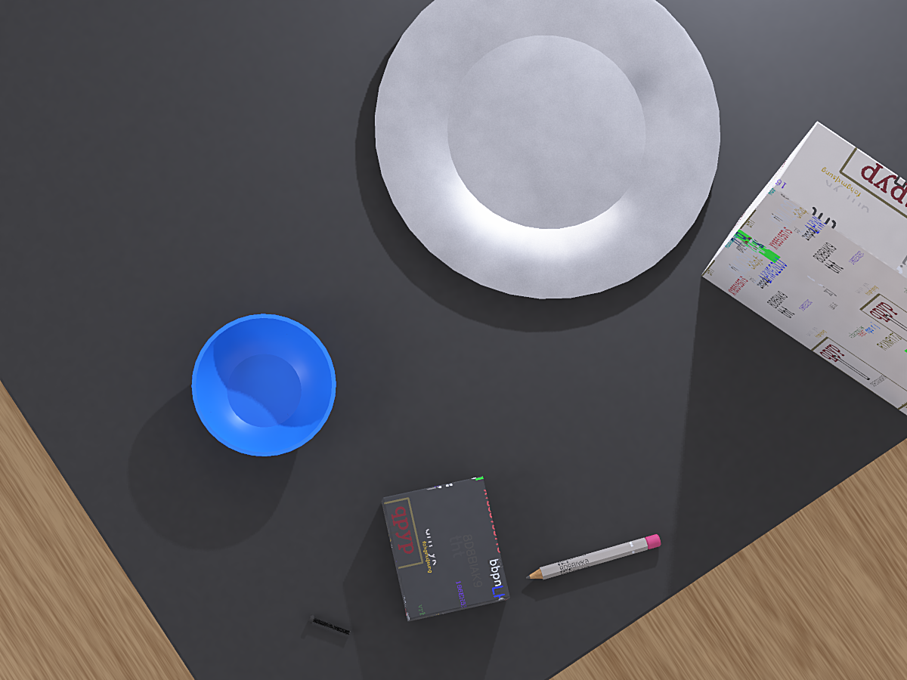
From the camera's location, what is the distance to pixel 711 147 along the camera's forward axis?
2.09 metres

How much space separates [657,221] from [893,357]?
22.2 centimetres

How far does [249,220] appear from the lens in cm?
207.1

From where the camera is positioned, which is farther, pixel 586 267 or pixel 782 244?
pixel 586 267

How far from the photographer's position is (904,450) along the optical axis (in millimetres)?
2999

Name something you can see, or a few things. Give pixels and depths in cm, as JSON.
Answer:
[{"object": "box", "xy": [445, 548], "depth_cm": 200.9}, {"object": "pencil", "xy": [596, 557], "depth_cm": 203.7}]

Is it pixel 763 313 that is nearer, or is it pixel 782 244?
pixel 782 244

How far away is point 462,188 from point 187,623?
0.39 meters

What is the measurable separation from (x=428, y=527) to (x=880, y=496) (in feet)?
3.58

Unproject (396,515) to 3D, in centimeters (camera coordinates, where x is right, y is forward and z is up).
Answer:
(-4.2, 201.1, -12.9)

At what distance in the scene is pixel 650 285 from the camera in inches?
81.94

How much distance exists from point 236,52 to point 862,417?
55.0cm

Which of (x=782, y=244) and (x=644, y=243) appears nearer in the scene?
(x=782, y=244)

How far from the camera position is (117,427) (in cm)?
204.0

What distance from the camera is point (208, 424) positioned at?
6.596ft

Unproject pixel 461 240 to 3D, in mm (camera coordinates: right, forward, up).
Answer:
(6, 2065, 75)

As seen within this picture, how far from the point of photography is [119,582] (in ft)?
9.60

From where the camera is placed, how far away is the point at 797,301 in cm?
198.3
